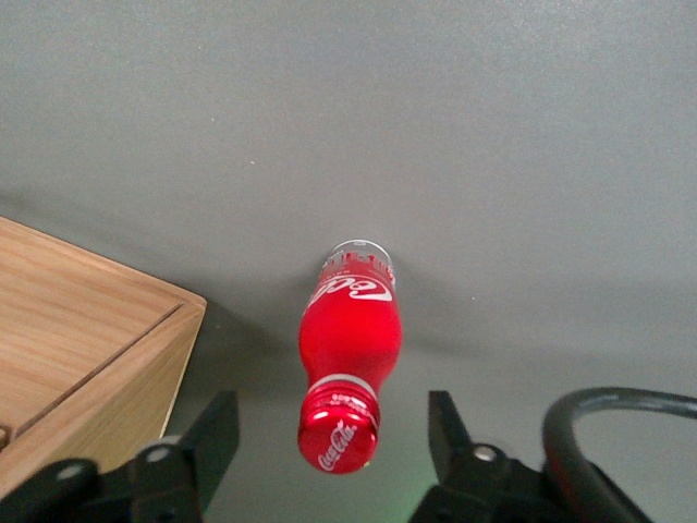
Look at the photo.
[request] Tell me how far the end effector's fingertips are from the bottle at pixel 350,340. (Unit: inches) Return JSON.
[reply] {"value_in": 1.3}
